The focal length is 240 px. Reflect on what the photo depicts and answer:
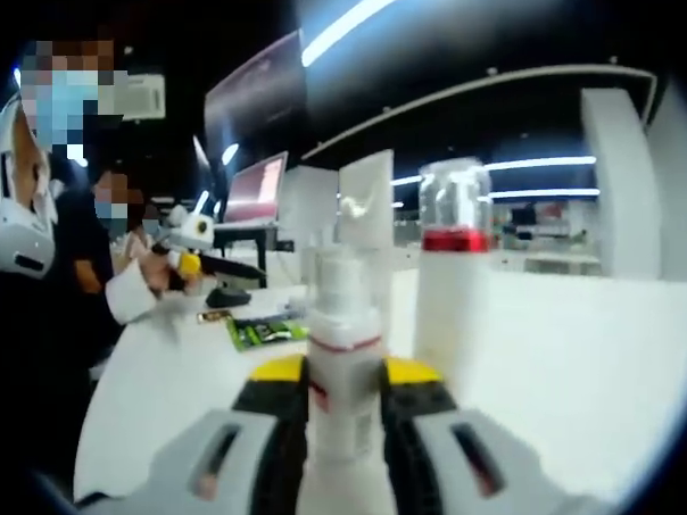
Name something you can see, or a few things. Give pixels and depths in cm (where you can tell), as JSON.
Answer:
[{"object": "sachet", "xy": [263, 330], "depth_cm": 31.6}, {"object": "white tube", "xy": [347, 378], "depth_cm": 9.8}, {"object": "red band", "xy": [349, 349]}, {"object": "monitor", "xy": [254, 189], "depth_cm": 81.2}, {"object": "clear cap", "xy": [454, 196]}]

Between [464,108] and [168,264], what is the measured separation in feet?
12.240

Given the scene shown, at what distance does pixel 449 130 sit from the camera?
3.293m

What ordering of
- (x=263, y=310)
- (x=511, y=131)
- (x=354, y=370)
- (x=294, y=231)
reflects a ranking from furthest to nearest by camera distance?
1. (x=294, y=231)
2. (x=511, y=131)
3. (x=263, y=310)
4. (x=354, y=370)

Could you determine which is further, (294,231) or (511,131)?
(294,231)

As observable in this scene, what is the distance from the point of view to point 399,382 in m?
0.087

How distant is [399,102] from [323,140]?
173.1 cm

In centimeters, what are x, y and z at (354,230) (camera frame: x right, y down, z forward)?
(0.8, -2.0, 17.2)

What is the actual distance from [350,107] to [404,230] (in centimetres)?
273.0

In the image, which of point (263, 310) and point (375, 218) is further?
point (263, 310)

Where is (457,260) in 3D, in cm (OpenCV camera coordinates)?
(5.7, 0.2, 10.9)

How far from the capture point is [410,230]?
4846 millimetres

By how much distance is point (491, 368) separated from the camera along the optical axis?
0.188 m

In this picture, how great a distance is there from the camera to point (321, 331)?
0.098m

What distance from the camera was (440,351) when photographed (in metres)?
0.115

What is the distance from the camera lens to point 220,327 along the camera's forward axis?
0.322m

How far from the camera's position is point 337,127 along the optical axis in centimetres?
359.4

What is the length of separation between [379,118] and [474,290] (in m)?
3.640
